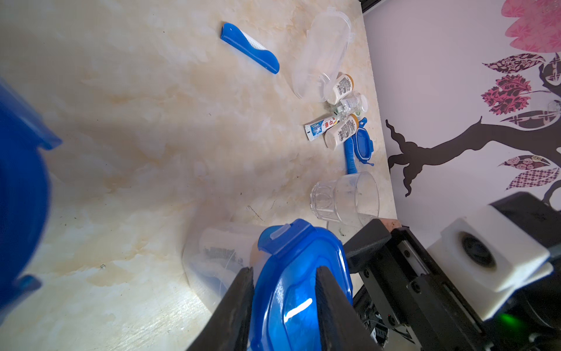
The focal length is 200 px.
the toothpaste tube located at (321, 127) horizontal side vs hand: Right.
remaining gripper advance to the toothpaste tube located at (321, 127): 313 millimeters.
